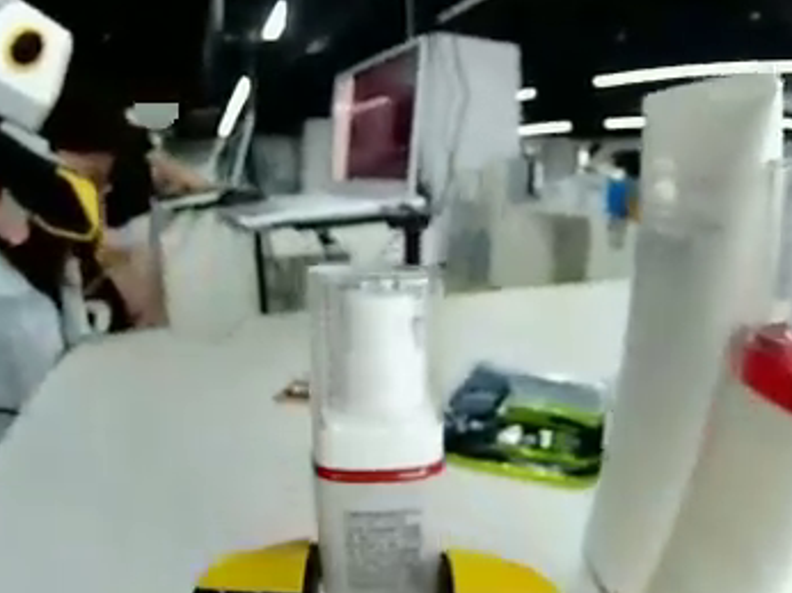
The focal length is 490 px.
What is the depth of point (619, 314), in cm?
58.9
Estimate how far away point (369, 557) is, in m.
0.094
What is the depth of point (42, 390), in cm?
36.6
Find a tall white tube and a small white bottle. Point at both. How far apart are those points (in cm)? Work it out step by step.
Tall white tube: at (713, 131), depth ≈ 9.0 cm
Small white bottle: at (378, 417), depth ≈ 8.9 cm
Gap in the image plane ≈ 10.3 cm
Depth gap = 9.0 − 8.9 = 0.1 cm
Total distance = √(gap in the image plane² + depth gap²) = √(10.3² + 0.1²) = 10.3 cm
